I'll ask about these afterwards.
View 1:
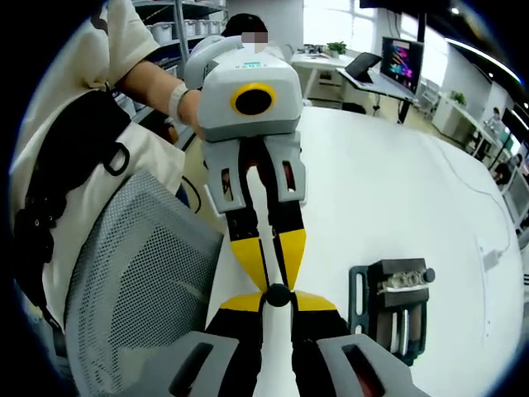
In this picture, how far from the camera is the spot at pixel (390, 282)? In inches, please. 6.4 inches.
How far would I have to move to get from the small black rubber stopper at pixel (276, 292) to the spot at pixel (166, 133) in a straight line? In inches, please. 71.2 inches.
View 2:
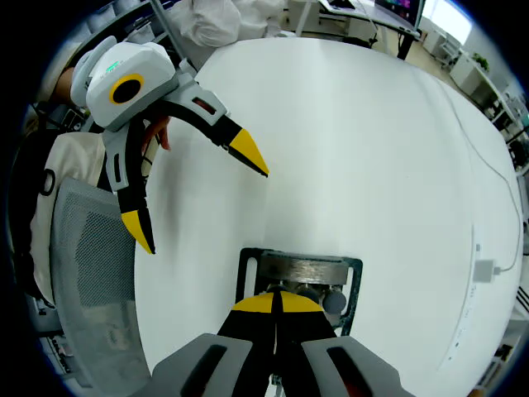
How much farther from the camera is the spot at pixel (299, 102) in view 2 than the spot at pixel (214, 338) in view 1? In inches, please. 7.0 inches.
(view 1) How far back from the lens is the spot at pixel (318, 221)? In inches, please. 10.5 inches.
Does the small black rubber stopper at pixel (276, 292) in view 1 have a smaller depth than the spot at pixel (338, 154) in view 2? Yes.
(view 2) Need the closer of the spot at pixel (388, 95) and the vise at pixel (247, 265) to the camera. The vise at pixel (247, 265).
